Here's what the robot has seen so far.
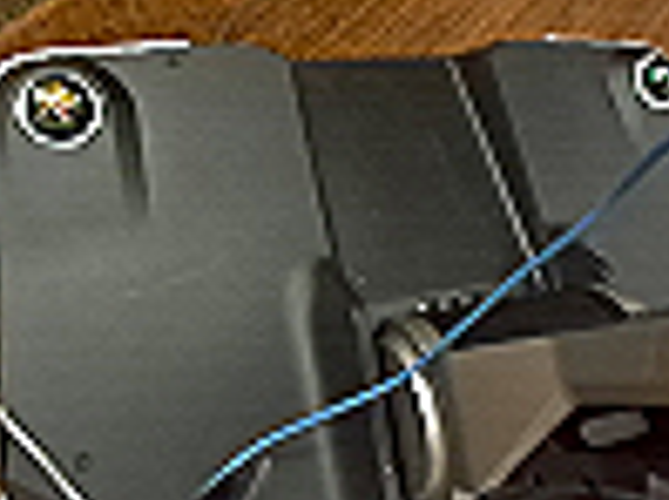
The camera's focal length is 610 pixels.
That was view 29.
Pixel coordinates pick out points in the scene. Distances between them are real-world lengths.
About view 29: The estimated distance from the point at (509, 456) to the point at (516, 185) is 287 mm.
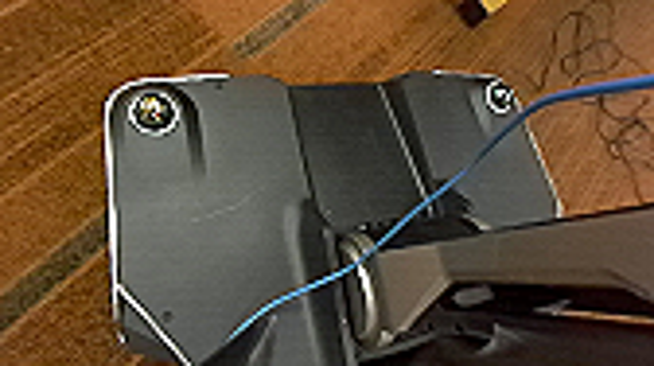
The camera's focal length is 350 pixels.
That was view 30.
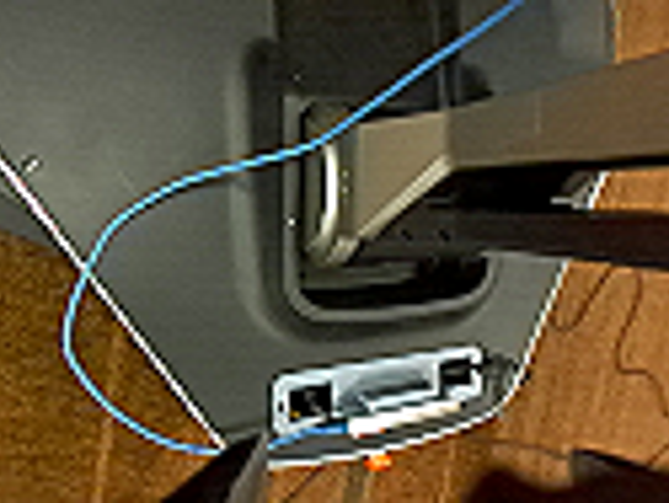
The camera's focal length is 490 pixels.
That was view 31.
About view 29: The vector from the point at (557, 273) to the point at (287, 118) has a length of 262 mm.
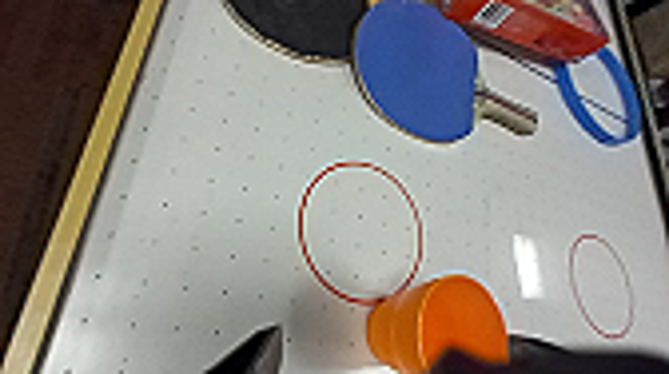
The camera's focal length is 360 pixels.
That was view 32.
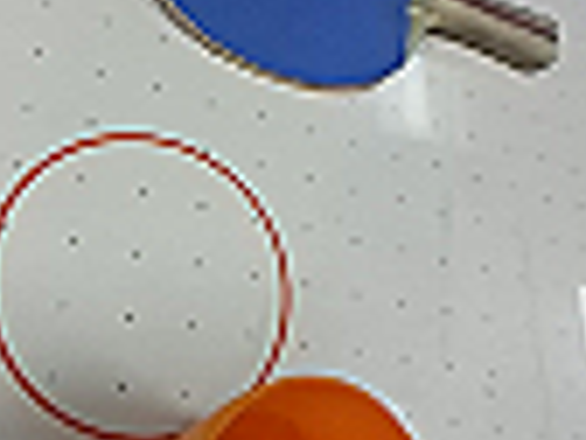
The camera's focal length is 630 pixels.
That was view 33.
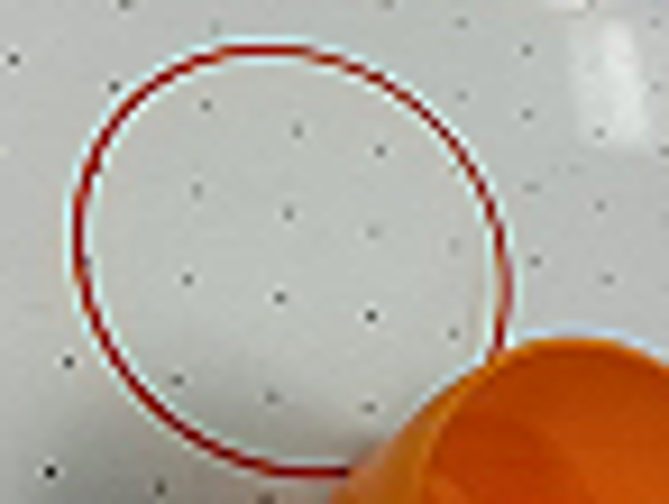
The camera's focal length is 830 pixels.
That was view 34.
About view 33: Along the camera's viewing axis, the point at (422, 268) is 321 mm out.
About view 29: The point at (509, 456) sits 301 mm from the camera.
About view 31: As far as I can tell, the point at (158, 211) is 370 mm from the camera.
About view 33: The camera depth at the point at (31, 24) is 262 mm.
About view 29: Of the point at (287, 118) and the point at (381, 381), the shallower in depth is the point at (381, 381).
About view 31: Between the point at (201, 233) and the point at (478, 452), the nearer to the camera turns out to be the point at (201, 233).
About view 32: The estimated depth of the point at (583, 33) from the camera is 485 mm.
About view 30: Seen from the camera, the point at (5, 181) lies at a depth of 602 mm.
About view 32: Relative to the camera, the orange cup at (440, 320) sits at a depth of 290 mm.
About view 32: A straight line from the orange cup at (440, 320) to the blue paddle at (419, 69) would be 257 mm long.
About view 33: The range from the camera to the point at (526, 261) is 357 mm.
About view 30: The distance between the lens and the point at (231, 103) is 452 mm.
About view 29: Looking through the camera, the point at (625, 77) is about 583 mm away.
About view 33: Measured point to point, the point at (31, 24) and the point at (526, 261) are 277 mm apart.
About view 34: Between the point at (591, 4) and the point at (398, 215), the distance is 121 mm.
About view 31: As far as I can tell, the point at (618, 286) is 1076 mm from the camera.
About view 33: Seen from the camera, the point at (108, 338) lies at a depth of 237 mm.
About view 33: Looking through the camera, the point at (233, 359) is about 259 mm away.
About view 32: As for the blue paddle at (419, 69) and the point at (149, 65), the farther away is the blue paddle at (419, 69).
